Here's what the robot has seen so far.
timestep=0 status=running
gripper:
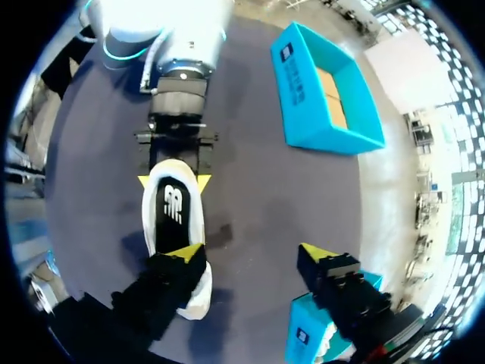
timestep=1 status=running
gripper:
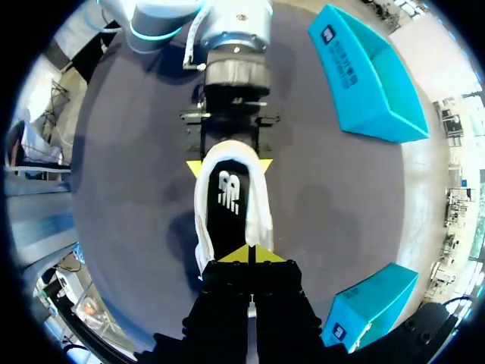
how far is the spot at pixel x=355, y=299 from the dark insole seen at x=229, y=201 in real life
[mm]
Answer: ~404 millimeters
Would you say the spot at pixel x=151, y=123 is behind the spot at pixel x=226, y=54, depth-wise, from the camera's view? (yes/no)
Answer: Yes
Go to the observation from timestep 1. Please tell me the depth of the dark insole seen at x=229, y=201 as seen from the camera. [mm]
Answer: Roughly 223 millimeters.
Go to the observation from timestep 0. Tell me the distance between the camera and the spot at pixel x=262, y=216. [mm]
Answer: Somewhere near 328 millimeters.
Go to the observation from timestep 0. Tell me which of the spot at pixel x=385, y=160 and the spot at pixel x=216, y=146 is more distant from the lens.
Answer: The spot at pixel x=385, y=160 lies farther out.
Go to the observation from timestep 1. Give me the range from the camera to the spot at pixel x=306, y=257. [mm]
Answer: 288 millimeters or so.
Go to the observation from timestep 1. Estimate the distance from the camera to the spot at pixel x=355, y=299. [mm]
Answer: Looks like 269 millimeters.
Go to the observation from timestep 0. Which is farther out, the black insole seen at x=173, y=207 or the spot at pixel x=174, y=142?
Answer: The spot at pixel x=174, y=142, by depth.
